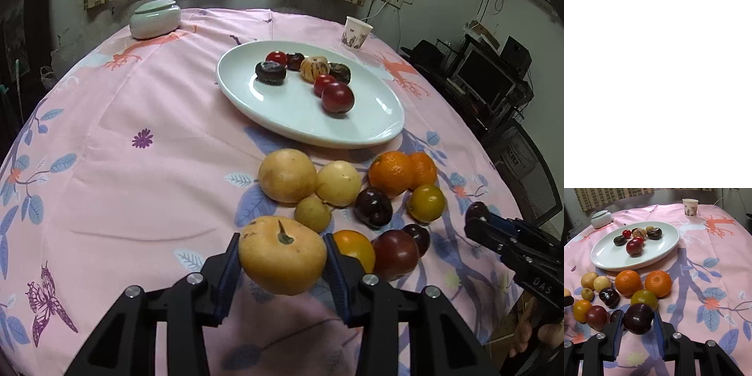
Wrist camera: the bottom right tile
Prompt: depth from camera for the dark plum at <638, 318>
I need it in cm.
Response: 10.5

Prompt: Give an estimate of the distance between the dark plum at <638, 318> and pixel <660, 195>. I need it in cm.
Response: 125.7

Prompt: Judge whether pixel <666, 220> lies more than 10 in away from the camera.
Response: Yep.

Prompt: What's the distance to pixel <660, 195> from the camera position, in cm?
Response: 95.3

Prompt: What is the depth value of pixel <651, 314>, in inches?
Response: 4.5

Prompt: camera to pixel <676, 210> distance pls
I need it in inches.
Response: 21.1

